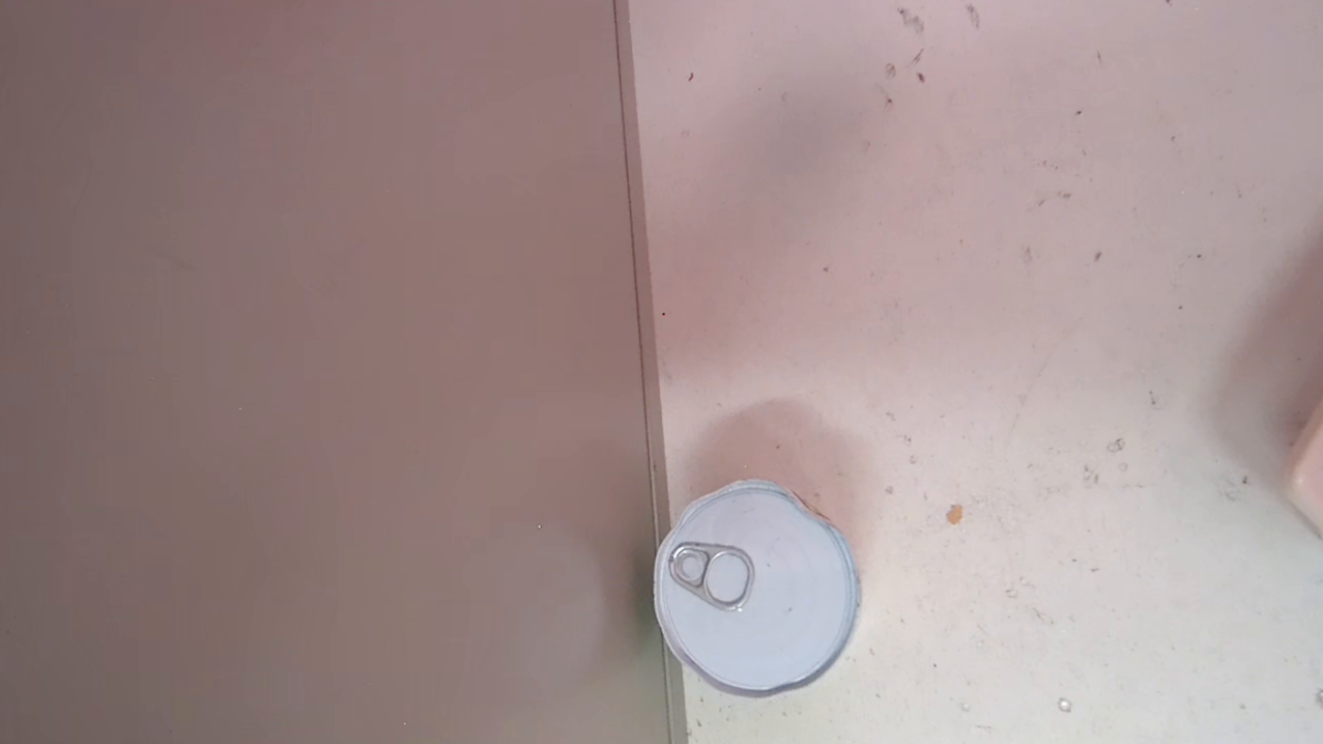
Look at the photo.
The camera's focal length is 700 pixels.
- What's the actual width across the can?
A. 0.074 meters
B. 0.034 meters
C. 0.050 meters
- A
